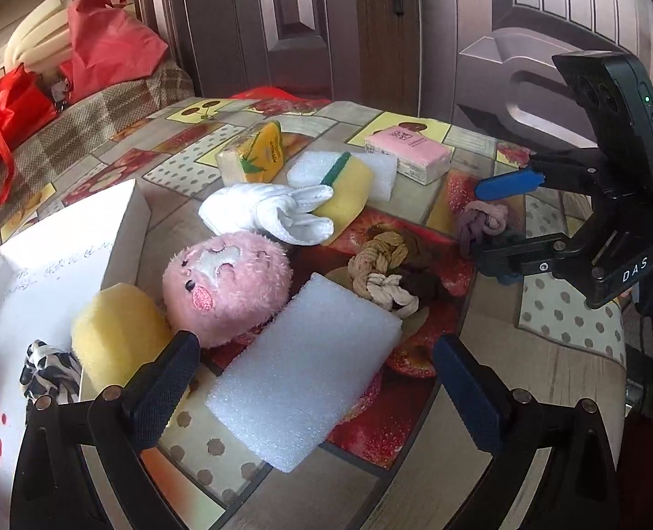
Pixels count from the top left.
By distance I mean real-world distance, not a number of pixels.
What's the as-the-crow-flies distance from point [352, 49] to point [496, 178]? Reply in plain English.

About 55.5 cm, straight-line.

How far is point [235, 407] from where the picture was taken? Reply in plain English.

Around 10.3 cm.

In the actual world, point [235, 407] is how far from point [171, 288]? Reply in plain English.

That's roughly 6.7 cm.

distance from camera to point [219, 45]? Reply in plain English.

Around 61.1 cm.

